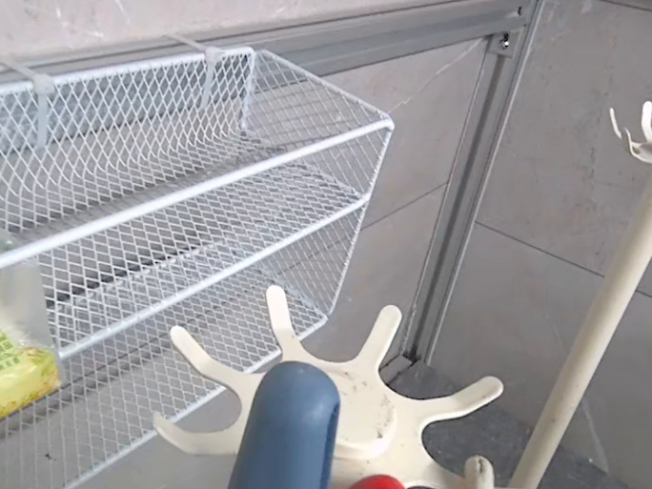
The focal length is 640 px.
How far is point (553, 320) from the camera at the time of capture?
814 mm

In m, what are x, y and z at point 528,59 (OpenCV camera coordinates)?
(0.208, -0.178, 0.754)

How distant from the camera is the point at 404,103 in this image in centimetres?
64.0

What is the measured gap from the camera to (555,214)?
78.1cm

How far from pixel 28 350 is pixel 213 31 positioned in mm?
256

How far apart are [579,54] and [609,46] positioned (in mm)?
29

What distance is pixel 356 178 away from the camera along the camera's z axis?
36.6 centimetres

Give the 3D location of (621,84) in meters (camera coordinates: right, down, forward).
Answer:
(0.284, -0.141, 0.711)

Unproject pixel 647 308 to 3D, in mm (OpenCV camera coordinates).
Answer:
(341, 72, 750)

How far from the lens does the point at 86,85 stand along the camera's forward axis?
306mm

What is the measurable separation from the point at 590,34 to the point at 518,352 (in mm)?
350

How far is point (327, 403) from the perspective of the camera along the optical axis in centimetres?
12.1

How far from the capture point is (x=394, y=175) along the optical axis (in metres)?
0.68

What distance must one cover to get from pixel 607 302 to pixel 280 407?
36.8 centimetres

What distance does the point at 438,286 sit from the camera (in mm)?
862

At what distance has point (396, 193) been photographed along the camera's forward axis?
27.51 inches
